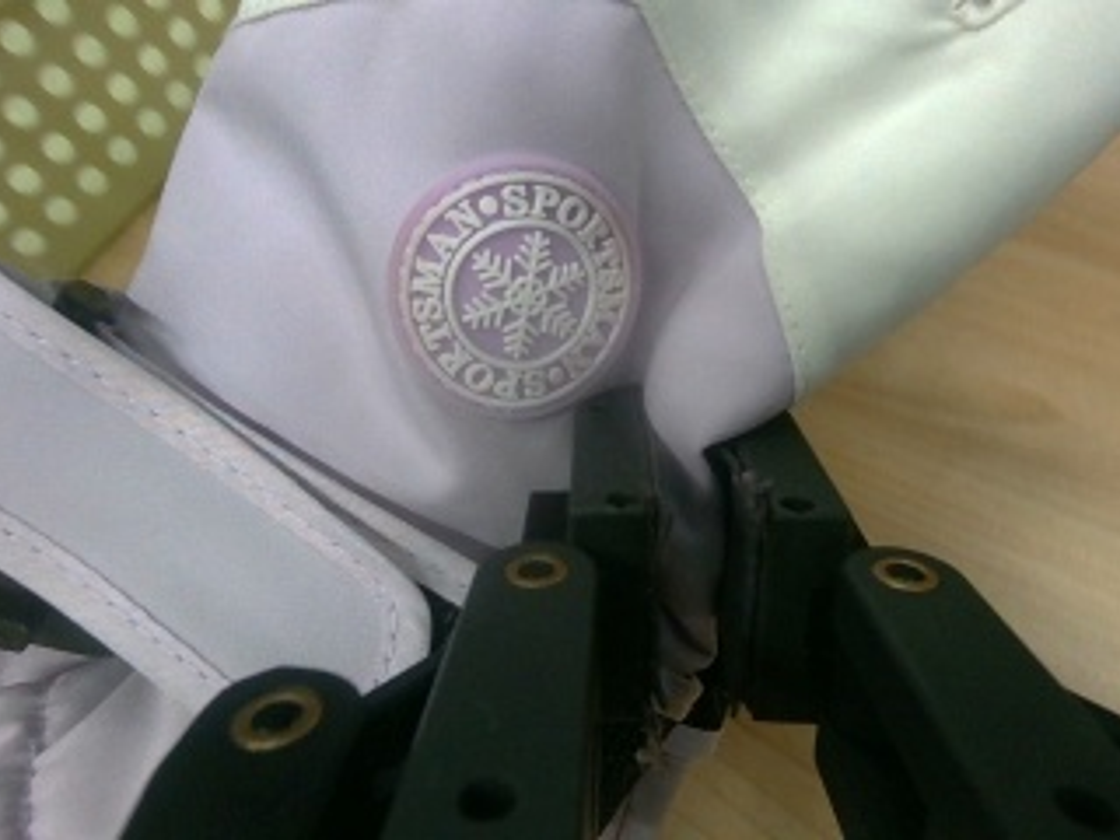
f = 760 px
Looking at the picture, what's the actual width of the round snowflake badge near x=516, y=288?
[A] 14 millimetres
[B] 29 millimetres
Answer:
B
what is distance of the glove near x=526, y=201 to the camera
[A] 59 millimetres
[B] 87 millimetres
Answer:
B
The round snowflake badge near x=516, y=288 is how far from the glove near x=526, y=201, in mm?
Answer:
10 millimetres.
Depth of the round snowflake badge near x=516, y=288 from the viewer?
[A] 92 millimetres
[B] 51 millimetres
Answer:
A
